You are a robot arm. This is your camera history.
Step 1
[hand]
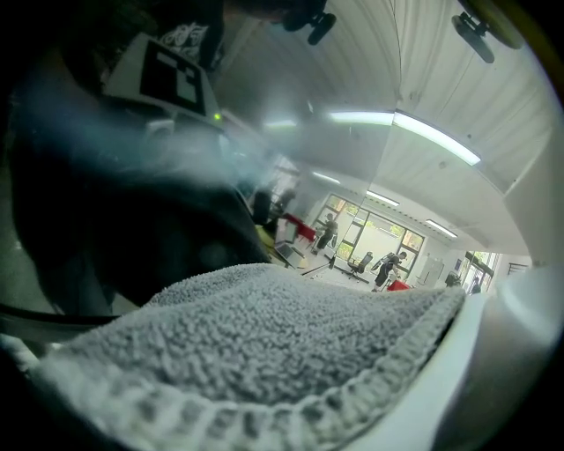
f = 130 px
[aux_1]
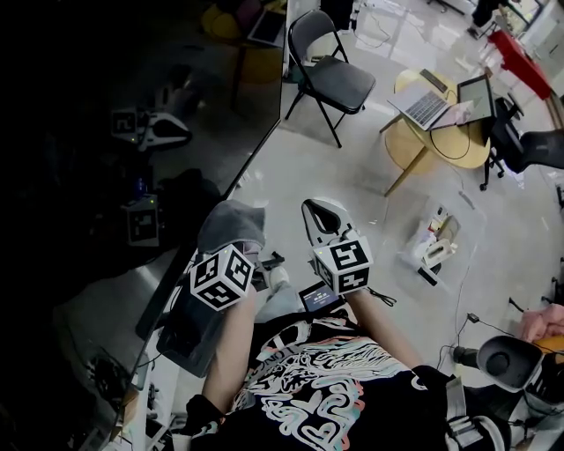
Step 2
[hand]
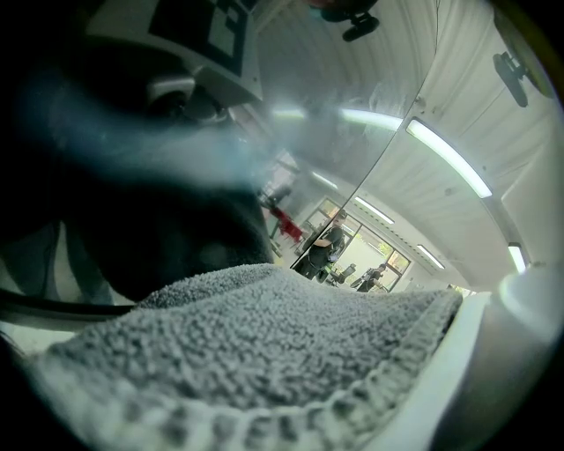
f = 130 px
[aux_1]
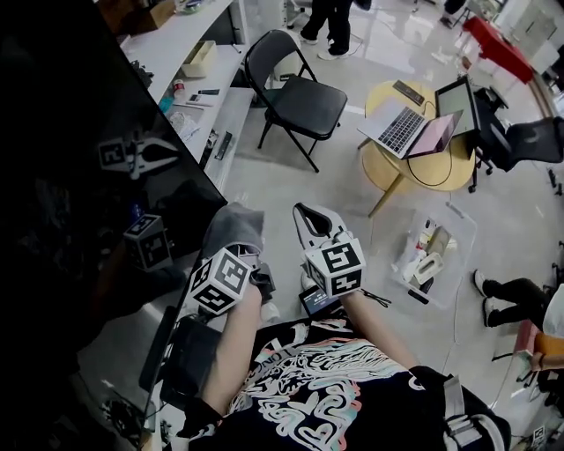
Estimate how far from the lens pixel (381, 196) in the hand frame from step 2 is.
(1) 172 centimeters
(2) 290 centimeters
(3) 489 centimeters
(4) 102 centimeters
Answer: (2) 290 centimeters
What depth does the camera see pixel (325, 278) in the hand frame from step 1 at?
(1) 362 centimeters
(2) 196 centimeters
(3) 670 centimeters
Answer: (1) 362 centimeters
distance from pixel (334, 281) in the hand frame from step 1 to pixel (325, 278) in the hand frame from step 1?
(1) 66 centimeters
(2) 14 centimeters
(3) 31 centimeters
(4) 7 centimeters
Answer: (3) 31 centimeters
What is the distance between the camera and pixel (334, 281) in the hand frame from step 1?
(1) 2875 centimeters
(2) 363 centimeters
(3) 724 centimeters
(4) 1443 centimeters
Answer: (2) 363 centimeters
